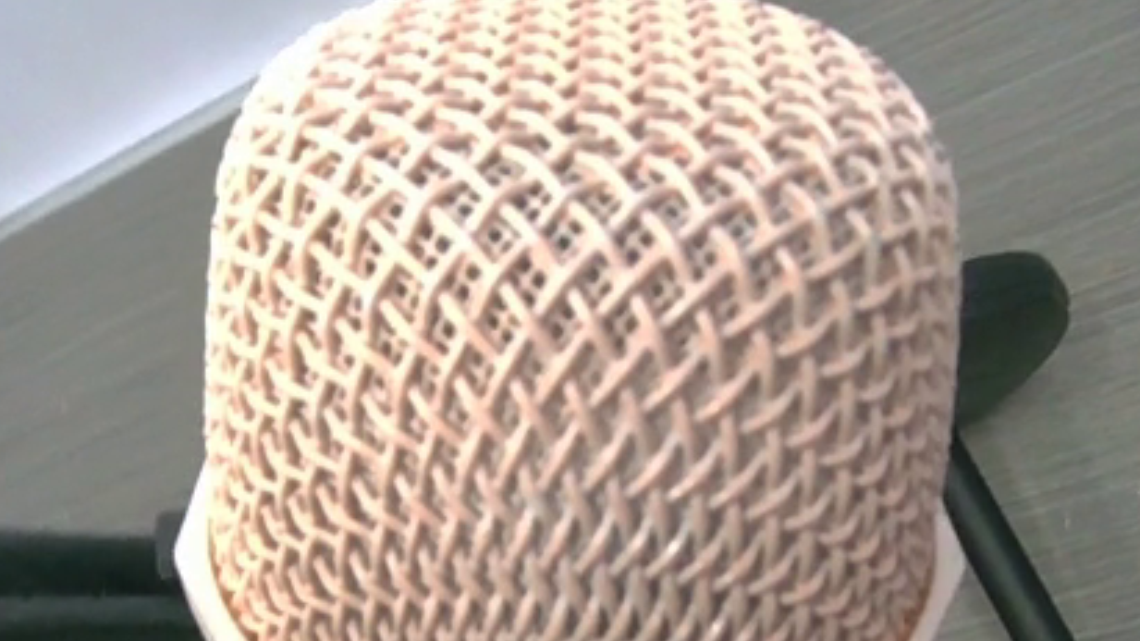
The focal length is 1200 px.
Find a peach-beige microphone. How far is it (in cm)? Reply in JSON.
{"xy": [567, 542], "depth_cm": 6.8}
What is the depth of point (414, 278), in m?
0.065
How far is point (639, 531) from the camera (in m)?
0.068
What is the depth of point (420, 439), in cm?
6.8
